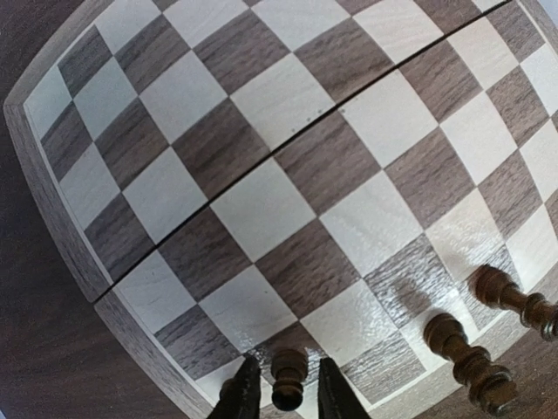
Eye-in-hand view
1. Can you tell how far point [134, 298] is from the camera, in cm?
Its depth is about 11.8cm.
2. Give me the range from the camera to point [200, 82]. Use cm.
10.8cm.
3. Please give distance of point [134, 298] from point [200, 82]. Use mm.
Looks like 98mm.
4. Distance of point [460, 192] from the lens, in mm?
Around 105mm.
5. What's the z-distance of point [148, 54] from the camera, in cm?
Around 10.8cm.
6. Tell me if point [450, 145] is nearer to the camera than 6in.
Yes.
